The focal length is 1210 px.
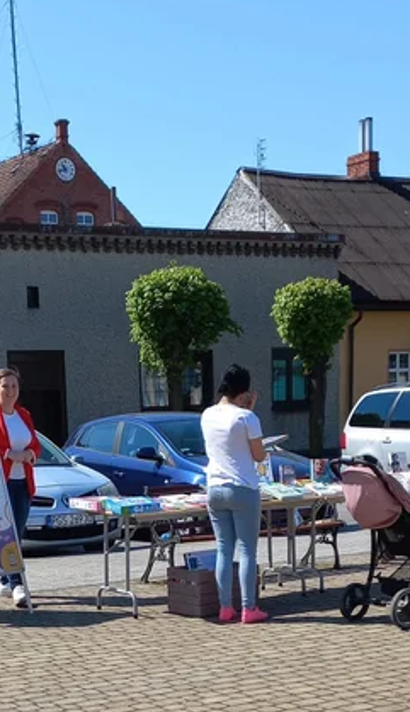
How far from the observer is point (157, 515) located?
9198 millimetres

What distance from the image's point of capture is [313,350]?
27.0 meters

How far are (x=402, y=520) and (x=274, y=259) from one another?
20831 millimetres

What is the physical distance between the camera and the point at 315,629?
842 centimetres

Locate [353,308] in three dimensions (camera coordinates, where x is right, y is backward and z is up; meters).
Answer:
(3.36, -27.47, 1.08)

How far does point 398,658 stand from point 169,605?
2.26 meters

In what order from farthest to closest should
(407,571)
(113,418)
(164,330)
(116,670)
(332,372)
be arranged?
(332,372), (164,330), (113,418), (407,571), (116,670)

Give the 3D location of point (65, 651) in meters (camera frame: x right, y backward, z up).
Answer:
(-0.92, -7.99, -1.94)

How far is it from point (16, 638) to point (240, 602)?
5.47 ft

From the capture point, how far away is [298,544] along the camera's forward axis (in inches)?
508

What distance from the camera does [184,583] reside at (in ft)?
29.4

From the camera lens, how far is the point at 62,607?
31.6 feet

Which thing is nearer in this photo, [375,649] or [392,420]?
[375,649]

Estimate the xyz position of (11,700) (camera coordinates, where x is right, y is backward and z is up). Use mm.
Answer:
(-1074, -6749, -1913)

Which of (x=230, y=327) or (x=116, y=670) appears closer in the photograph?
(x=116, y=670)

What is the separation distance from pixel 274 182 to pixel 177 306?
35.4 feet

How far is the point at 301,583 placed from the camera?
10.0 meters

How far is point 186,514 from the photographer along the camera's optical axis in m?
9.32

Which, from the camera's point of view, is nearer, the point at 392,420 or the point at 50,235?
the point at 392,420

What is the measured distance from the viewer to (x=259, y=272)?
28951mm

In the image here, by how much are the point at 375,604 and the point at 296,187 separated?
26584mm

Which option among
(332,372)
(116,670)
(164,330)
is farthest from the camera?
(332,372)

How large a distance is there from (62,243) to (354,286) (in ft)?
26.1
